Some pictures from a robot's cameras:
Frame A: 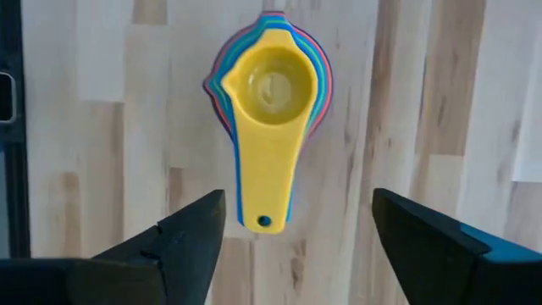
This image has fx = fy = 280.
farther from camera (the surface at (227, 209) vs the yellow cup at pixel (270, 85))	The surface at (227, 209).
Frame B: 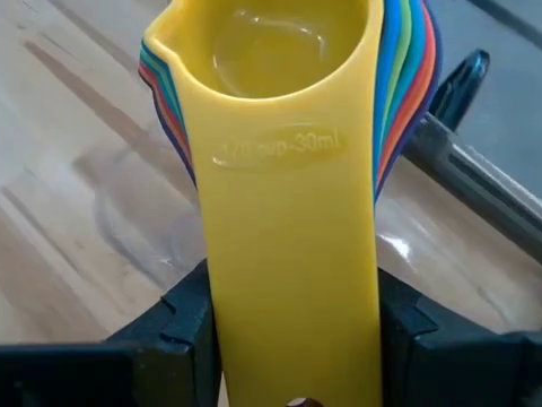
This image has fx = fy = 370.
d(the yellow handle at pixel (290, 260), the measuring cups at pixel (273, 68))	1.8 inches.
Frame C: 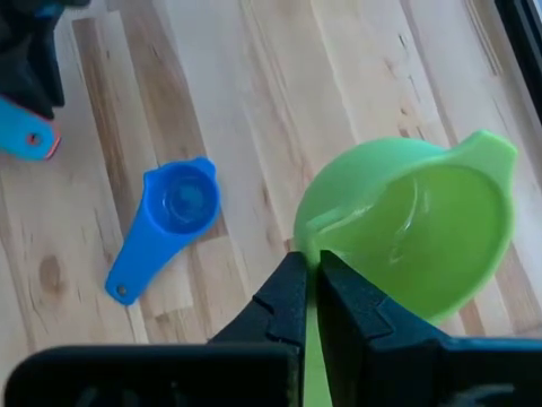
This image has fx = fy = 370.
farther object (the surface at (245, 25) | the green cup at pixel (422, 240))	The surface at (245, 25).
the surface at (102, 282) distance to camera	12.2 inches.
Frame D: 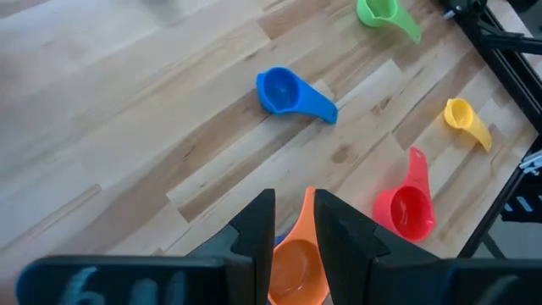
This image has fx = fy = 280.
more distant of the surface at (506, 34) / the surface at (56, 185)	The surface at (506, 34).
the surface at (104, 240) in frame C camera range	12.4 inches.
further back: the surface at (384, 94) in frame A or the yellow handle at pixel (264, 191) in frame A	The surface at (384, 94) in frame A.
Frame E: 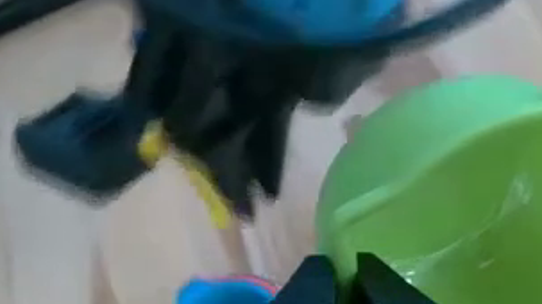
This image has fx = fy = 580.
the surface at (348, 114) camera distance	16.1 inches.
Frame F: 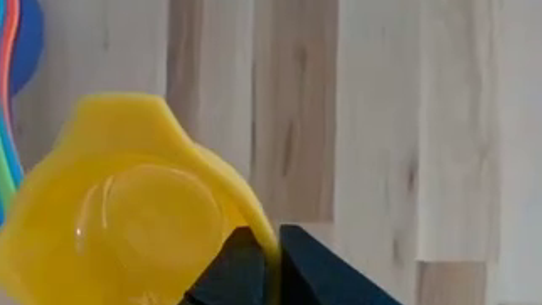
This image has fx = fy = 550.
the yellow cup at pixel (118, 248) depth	4.5 inches.
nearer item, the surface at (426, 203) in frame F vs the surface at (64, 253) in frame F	The surface at (64, 253) in frame F.
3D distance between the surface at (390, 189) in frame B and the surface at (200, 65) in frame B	9.0 inches.
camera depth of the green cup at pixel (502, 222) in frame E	5.4 inches.
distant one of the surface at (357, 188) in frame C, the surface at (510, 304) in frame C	The surface at (510, 304) in frame C.
